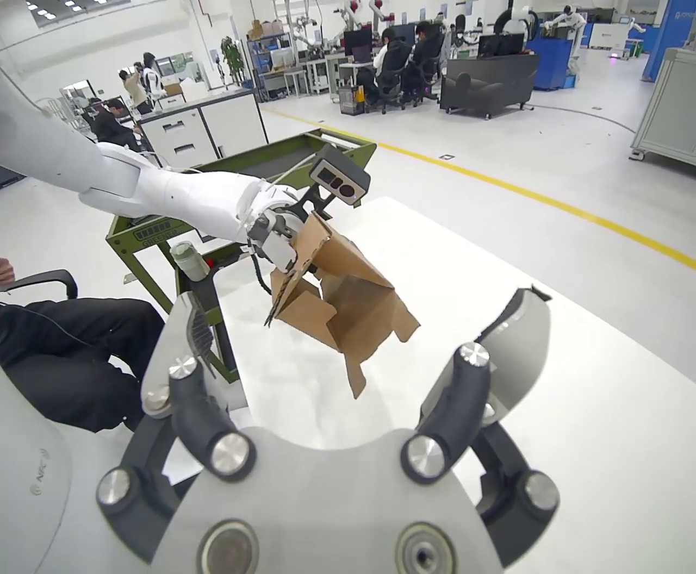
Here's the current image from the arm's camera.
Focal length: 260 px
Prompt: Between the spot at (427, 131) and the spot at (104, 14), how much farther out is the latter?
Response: 0.73 m

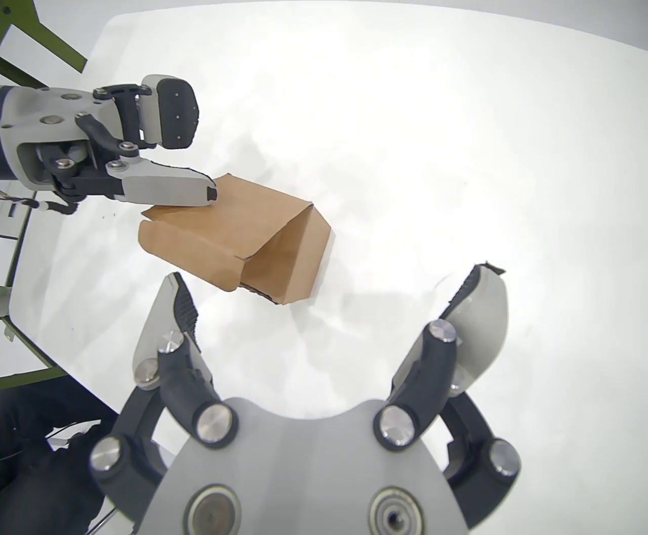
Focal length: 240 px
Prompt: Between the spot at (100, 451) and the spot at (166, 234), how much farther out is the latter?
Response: 0.08 m

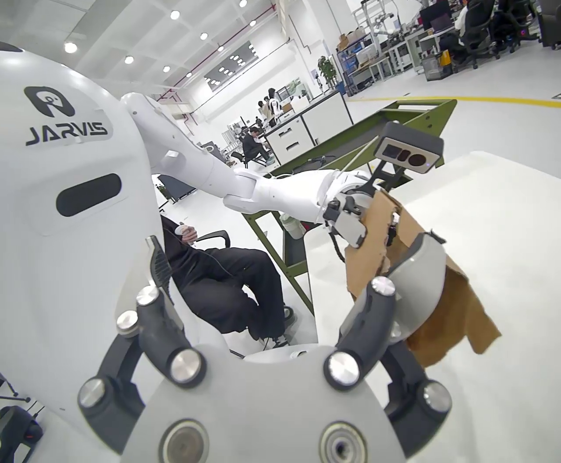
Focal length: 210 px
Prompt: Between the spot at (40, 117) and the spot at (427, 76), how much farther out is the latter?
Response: 3.33 m

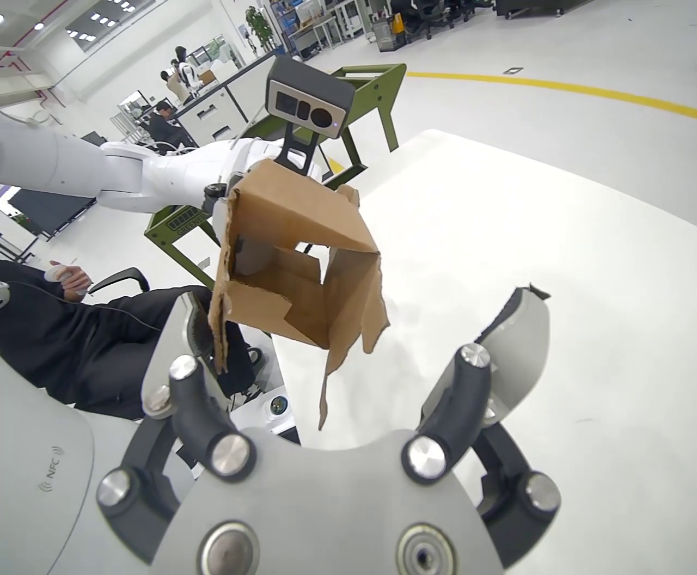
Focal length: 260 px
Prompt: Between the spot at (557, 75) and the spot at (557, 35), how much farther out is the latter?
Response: 0.36 m

